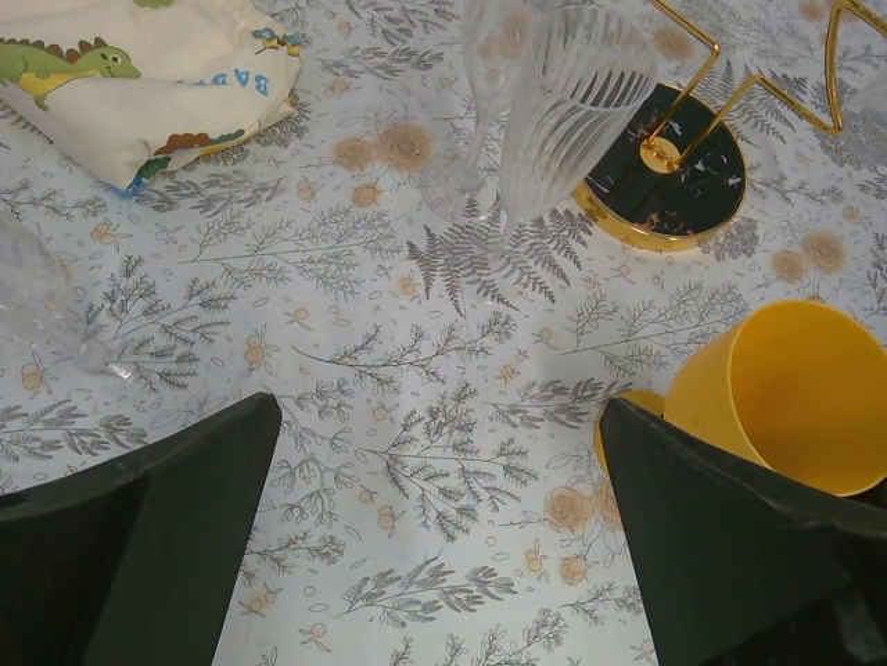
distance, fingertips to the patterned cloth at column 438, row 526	8.7in
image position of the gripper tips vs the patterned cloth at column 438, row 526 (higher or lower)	higher
